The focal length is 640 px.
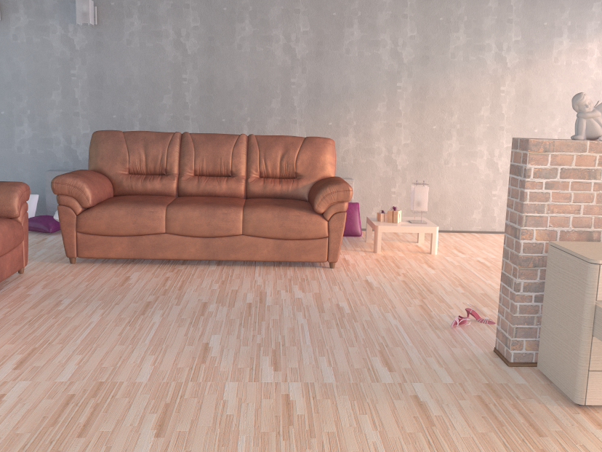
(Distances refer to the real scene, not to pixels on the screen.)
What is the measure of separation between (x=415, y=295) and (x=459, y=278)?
0.64 m

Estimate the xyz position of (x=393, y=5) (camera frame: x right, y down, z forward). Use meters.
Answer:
(0.90, -2.14, 6.24)

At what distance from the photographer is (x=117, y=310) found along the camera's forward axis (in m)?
3.69

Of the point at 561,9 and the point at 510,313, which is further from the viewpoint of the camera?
the point at 561,9

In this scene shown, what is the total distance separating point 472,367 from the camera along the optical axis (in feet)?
9.78

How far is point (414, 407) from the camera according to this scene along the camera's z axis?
8.34 ft

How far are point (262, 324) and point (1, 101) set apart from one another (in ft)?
13.7

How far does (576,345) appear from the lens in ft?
8.46

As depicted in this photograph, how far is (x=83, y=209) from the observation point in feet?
15.5

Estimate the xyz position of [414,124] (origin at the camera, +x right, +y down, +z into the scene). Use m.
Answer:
(1.13, -1.02, 6.44)

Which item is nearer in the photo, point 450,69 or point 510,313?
point 510,313

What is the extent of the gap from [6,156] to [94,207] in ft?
7.00

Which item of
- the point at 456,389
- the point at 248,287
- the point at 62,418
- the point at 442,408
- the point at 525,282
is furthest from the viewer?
the point at 248,287

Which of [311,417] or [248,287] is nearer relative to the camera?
[311,417]

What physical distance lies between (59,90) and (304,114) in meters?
2.36

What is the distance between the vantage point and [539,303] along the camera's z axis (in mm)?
2961

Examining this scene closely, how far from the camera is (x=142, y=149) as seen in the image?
5366 mm

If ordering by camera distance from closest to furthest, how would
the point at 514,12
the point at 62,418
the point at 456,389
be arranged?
the point at 62,418 → the point at 456,389 → the point at 514,12

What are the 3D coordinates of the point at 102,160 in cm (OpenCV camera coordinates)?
(-163, -54, 533)

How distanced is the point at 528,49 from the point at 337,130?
2.07m

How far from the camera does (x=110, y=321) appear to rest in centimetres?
350

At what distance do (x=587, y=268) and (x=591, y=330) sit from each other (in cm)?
24

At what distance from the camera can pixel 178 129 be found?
6342mm
